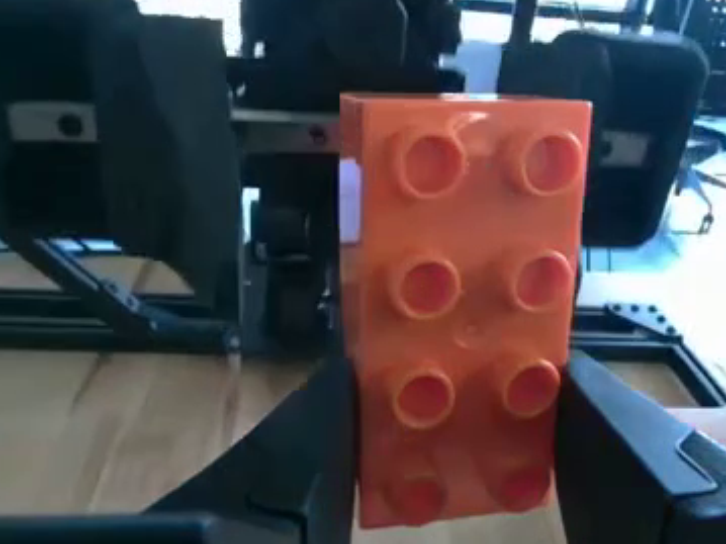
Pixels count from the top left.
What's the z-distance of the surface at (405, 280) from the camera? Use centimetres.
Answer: 8.9 centimetres
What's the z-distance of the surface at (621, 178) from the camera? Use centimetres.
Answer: 18.6 centimetres
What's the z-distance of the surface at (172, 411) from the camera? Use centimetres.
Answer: 52.6 centimetres
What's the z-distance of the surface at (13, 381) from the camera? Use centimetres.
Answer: 54.4 centimetres
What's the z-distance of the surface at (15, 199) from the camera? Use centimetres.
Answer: 17.9 centimetres
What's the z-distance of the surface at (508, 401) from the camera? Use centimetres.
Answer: 9.3 centimetres
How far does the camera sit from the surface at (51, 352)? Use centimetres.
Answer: 58.0 centimetres
